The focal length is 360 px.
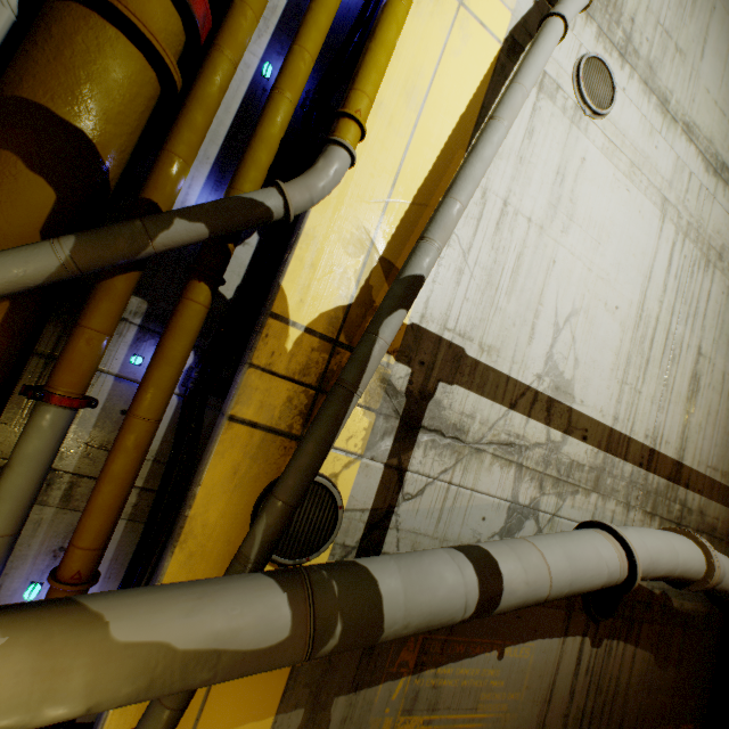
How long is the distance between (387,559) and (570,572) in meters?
1.63

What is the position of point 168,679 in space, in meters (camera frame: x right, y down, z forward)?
(-0.95, 1.52, 1.76)

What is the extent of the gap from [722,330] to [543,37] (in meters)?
6.01

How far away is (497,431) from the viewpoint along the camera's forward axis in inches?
168

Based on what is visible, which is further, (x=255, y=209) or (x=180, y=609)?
(x=255, y=209)

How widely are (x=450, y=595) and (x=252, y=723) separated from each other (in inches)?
88.1

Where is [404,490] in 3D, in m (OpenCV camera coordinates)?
(0.42, 1.29, 3.74)

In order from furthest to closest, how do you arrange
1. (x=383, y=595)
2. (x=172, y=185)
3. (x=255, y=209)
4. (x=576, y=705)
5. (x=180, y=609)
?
(x=576, y=705) > (x=172, y=185) > (x=255, y=209) > (x=383, y=595) > (x=180, y=609)

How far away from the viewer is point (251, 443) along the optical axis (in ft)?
10.2

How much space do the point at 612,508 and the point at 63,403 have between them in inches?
256

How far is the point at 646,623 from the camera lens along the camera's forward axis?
5574mm

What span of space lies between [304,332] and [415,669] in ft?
12.1

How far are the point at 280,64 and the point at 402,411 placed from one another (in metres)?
3.69

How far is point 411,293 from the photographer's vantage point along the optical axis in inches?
125

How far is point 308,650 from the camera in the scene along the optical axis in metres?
2.07

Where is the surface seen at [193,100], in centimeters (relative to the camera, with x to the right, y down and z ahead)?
(-138, -212, 293)

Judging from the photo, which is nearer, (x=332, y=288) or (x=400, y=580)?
(x=400, y=580)

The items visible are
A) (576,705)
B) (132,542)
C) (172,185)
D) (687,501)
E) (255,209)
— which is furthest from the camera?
(687,501)

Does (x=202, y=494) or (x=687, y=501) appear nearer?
(x=202, y=494)

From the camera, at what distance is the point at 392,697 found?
3.69 metres

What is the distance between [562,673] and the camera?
15.7 ft

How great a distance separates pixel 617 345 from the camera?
5.24m

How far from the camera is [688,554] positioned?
12.5 feet
